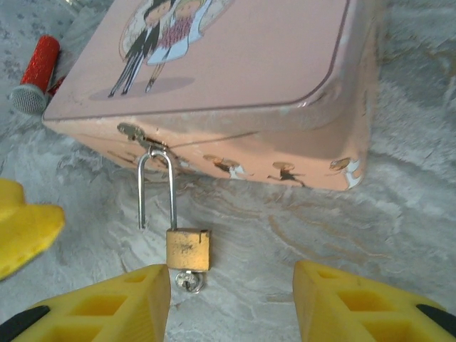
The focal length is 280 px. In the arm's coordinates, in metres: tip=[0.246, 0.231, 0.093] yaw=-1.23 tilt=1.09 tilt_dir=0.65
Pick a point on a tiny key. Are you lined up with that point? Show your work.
Tiny key: pixel (189, 281)
Where the gripper would land if lowered straight down: (305, 302)
Offset right in the image ≈ -0.078 m
Offset up in the image ≈ 0.019 m
Image right, in the arm's axes = (cos(yaw), sin(yaw)) = (cos(-1.23), sin(-1.23)) = (0.334, -0.942)
Image up, in the arm's axes = (-sin(yaw), cos(yaw)) = (0.942, 0.334)
Move = offset right × image right + offset up × image up = -0.078 × (0.334, -0.942) + 0.019 × (0.942, 0.334) = (-0.008, 0.080) m
Goal = tip + move = (0.246, 0.231) + (-0.008, 0.080) = (0.238, 0.311) m
Length of the move = √((-0.008)² + 0.080²) = 0.080 m
Lined up (within 0.02 m)? 0.080 ≥ 0.02, so no
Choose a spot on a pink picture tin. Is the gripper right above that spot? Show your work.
Pink picture tin: pixel (242, 64)
Where the gripper would land if lowered straight down: (305, 302)
Offset right in the image ≈ 0.014 m, after correcting for the viewing angle (in raw pixels, the point is left of the landing spot)
Offset up in the image ≈ 0.093 m
Image right, in the arm's axes = (cos(yaw), sin(yaw)) = (cos(-1.23), sin(-1.23)) = (0.334, -0.942)
Image up, in the arm's axes = (-sin(yaw), cos(yaw)) = (0.942, 0.334)
Move = offset right × image right + offset up × image up = 0.014 × (0.334, -0.942) + 0.093 × (0.942, 0.334) = (0.092, 0.018) m
Goal = tip + move = (0.246, 0.231) + (0.092, 0.018) = (0.338, 0.249) m
Length of the move = √(0.092² + 0.018²) = 0.094 m
Lined up (within 0.02 m)? 0.094 ≥ 0.02, so no
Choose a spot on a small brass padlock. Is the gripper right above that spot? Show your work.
Small brass padlock: pixel (189, 248)
Where the gripper would land if lowered straight down: (305, 302)
Offset right in the image ≈ -0.065 m
Offset up in the image ≈ 0.035 m
Image right, in the arm's axes = (cos(yaw), sin(yaw)) = (cos(-1.23), sin(-1.23)) = (0.334, -0.942)
Image up, in the arm's axes = (-sin(yaw), cos(yaw)) = (0.942, 0.334)
Move = offset right × image right + offset up × image up = -0.065 × (0.334, -0.942) + 0.035 × (0.942, 0.334) = (0.011, 0.073) m
Goal = tip + move = (0.246, 0.231) + (0.011, 0.073) = (0.257, 0.304) m
Length of the move = √(0.011² + 0.073²) = 0.074 m
Lined up (within 0.02 m)? 0.074 ≥ 0.02, so no
